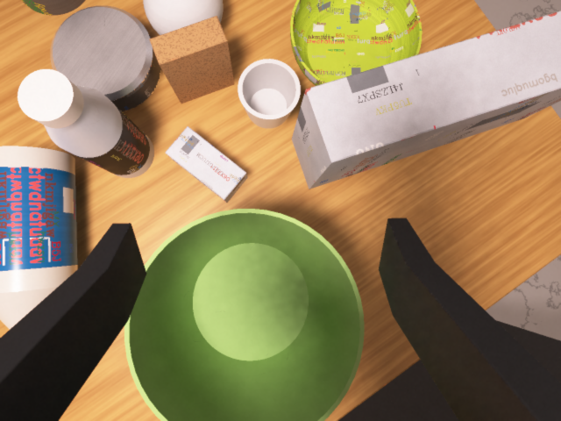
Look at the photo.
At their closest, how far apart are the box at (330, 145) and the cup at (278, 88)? ~1.1 centimetres
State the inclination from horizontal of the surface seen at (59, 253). ~65 deg
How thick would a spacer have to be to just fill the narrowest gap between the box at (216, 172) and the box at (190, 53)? ~3.1 centimetres
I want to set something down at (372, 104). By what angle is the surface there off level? ~0 deg
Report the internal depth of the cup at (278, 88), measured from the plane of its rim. ~3.9 centimetres
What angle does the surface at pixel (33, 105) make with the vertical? ~90 deg
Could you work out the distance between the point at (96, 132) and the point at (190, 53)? ~9.0 centimetres
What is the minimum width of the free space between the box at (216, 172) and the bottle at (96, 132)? ~1.7 centimetres
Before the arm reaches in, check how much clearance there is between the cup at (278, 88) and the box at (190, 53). ~1.2 centimetres
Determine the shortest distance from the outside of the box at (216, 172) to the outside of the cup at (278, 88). ~4.0 centimetres
